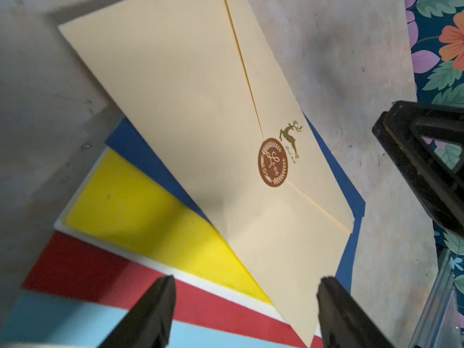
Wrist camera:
### hmm, the red seal sticker... left of my hand or right? Use a full sentence.
Relative to my fingers, the red seal sticker is on my right.

### In the direction the gripper is pointing, how far off is the red seal sticker? Use a full sentence.
The forward distance from the fingertips along the gripper's axis to the red seal sticker is 9.1 centimetres.

